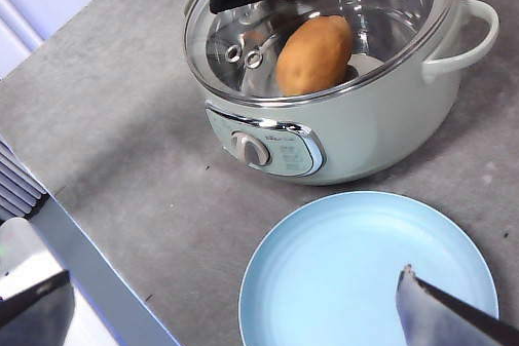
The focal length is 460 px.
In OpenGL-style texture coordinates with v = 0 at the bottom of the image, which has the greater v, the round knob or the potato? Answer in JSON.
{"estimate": "the potato"}

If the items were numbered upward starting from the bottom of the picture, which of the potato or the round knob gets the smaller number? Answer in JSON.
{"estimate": "the round knob"}

